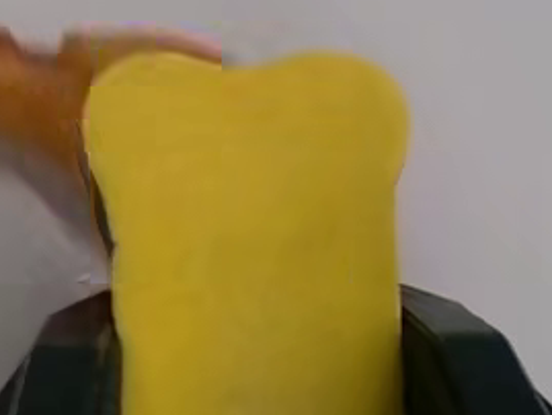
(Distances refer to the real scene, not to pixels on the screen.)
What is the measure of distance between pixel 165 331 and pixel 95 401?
0.044ft

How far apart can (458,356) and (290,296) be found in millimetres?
17

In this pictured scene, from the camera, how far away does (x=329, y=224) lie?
8.4 centimetres

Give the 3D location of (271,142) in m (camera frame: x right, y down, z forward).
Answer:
(-0.001, -0.007, 0.087)

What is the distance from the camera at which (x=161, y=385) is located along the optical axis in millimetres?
76

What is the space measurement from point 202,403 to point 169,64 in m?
0.037

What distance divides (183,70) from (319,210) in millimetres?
21

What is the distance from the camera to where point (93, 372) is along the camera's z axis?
0.227 feet

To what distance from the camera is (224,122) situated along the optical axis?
0.087 meters

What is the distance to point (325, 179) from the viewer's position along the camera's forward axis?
0.086 m

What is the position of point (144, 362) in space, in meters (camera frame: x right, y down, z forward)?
(-0.013, 0.015, 0.077)

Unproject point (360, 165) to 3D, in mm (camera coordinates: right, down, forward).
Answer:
(9, -4, 87)

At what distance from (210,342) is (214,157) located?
20 millimetres

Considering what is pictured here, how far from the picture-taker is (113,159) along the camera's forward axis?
0.084 m

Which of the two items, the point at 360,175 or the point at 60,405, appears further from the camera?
the point at 360,175

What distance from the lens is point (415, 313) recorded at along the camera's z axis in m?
0.080

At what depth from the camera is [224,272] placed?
0.081 metres

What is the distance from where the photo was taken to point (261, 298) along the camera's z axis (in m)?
0.080
